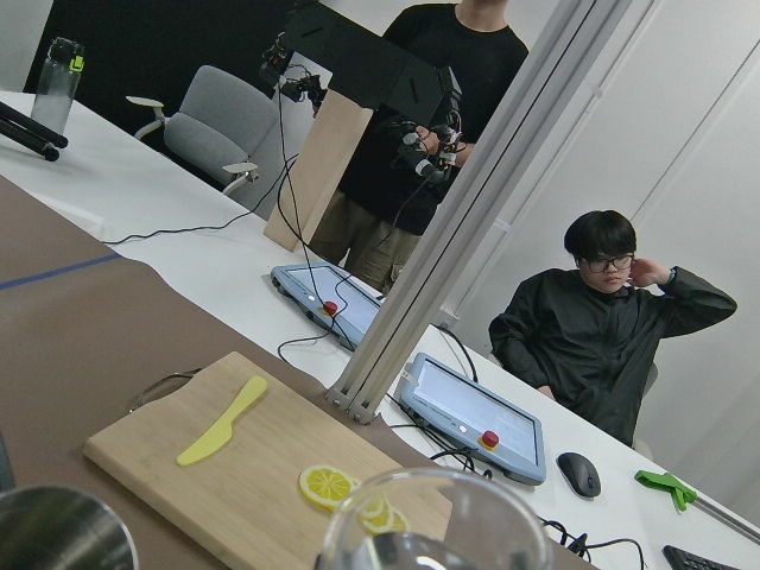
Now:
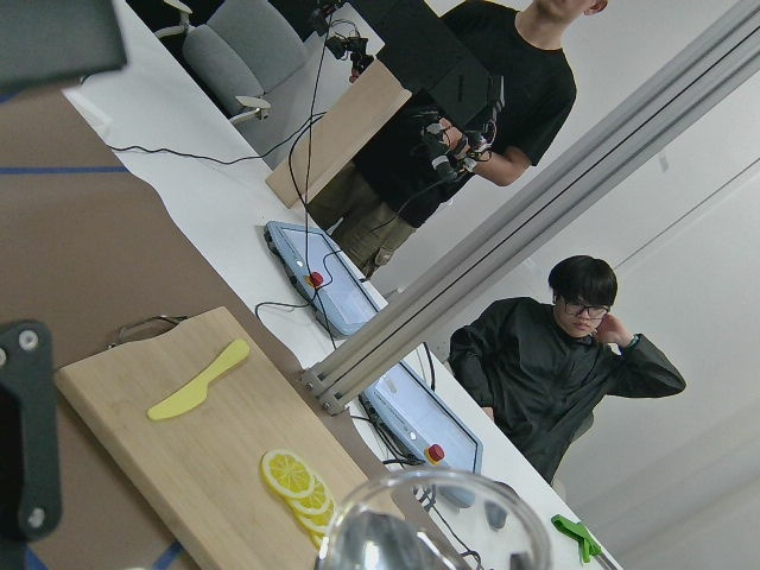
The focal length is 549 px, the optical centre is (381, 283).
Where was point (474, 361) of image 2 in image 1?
[517, 346]
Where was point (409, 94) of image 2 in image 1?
[370, 112]
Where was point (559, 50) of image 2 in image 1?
[506, 27]
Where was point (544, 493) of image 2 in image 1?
[621, 453]
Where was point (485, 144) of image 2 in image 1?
[454, 134]
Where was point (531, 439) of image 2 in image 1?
[596, 404]
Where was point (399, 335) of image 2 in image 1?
[403, 329]
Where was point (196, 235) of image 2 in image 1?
[206, 299]
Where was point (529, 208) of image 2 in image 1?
[481, 172]
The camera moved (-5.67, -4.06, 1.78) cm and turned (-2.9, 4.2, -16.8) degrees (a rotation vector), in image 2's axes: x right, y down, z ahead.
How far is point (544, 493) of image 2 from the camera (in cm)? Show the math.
Match in image 1: (621, 453)
Lens distortion: small
Without the rotation = (621, 453) rotated by (2.9, -4.2, 16.8) degrees = (519, 473)
Parallax in x = 519 − 544 = -25 px
Pixels from centre = 519 − 381 = 138 px
Depth = (focal length × move right − pixels from centre × move ahead) ÷ parallax = (549 × (-5.67) − 138 × 1.78) ÷ (-25) = (-3112.83 − 245.64) ÷ (-25) = -3358.47 ÷ (-25) = 134.3 cm
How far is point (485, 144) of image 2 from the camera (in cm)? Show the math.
Match in image 1: (454, 134)
Lens distortion: small
Without the rotation = (454, 134) rotated by (2.9, -4.2, 16.8) degrees = (459, 128)
Parallax in x = 459 − 485 = -26 px
Pixels from centre = 459 − 381 = 78 px
Depth = (focal length × move right − pixels from centre × move ahead) ÷ parallax = (549 × (-5.67) − 78 × 1.78) ÷ (-26) = (-3112.83 − 138.84) ÷ (-26) = -3251.67 ÷ (-26) = 125.1 cm
